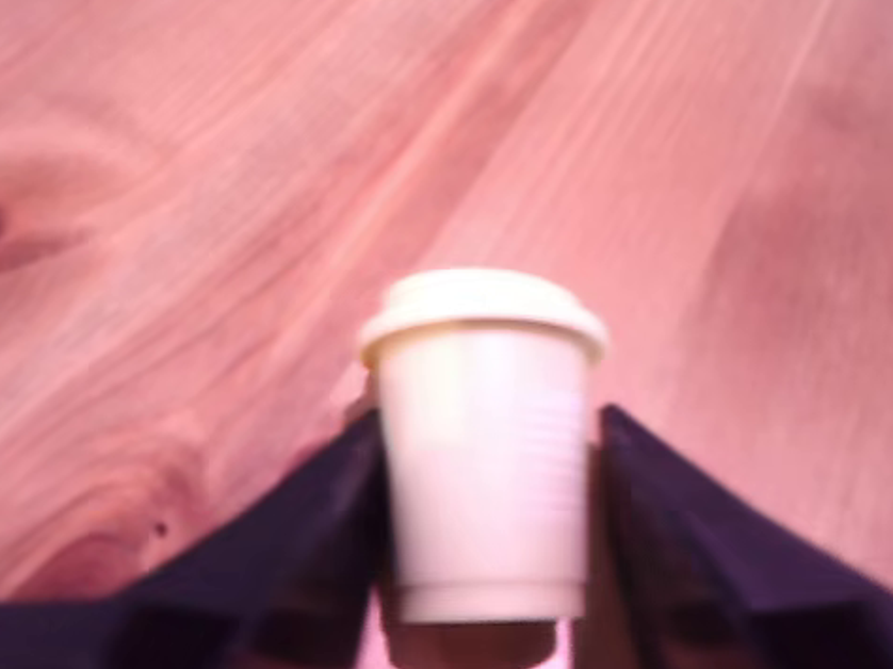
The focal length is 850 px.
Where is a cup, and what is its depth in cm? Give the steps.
Location: (481, 353)
Edge pixels: (484, 270), (484, 620)
Apparent size = 620 - 270 = 350 px
Physical size ~ 4.2 cm
Depth = focal length * physical size / apparent size = 850 * 4.2 / 350 = 10.2 cm
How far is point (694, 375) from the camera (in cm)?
14.6
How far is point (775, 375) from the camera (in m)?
0.15
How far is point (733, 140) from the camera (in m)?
0.18
